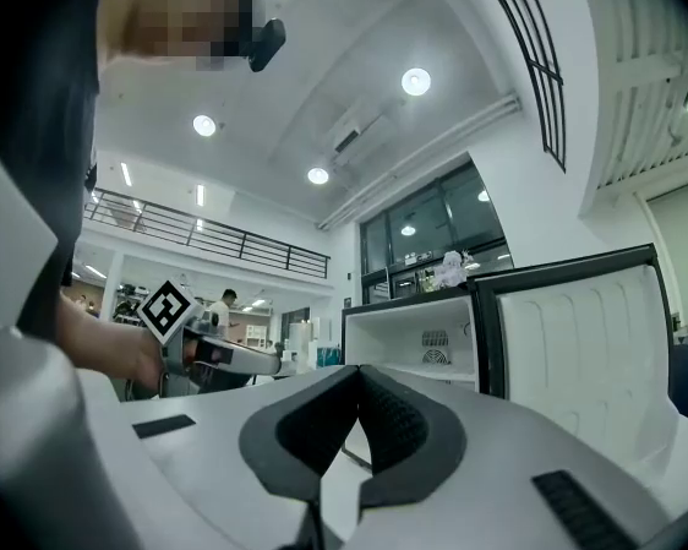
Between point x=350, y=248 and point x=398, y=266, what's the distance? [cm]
154.6 cm
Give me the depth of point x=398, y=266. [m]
4.078 m
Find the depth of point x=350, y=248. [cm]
506.9 cm
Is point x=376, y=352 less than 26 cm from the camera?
nope
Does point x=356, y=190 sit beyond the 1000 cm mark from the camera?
nope
